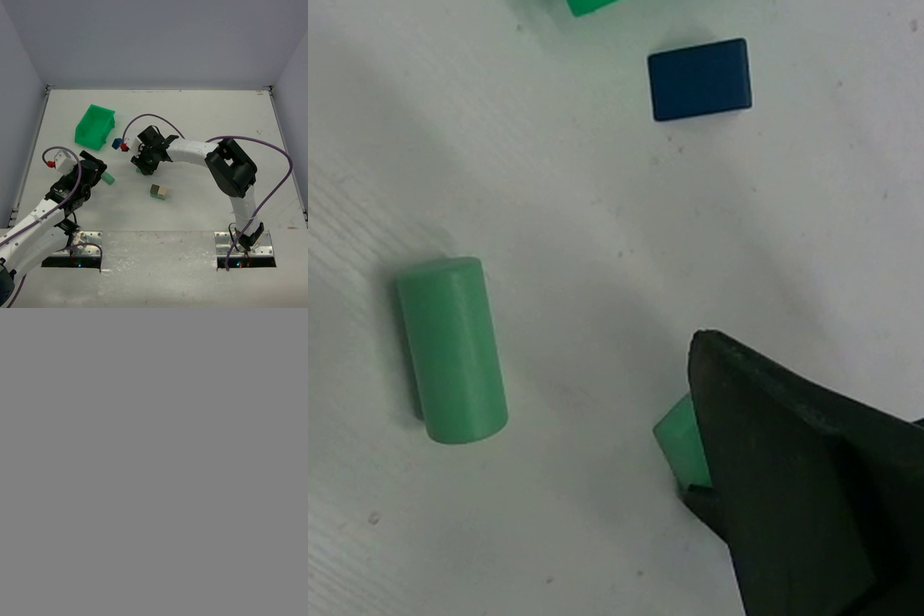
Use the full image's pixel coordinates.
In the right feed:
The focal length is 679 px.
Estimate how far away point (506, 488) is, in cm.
26.2
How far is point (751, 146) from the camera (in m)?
0.33
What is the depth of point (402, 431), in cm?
23.9
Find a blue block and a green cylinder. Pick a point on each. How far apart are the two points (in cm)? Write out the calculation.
Blue block: at (697, 80), depth ≈ 28.9 cm
Green cylinder: at (451, 349), depth ≈ 21.9 cm
Gap in the image plane ≈ 14.5 cm
Depth gap = 28.9 − 21.9 = 7.0 cm
Total distance = √(gap in the image plane² + depth gap²) = √(14.5² + 7.0²) = 16.1 cm
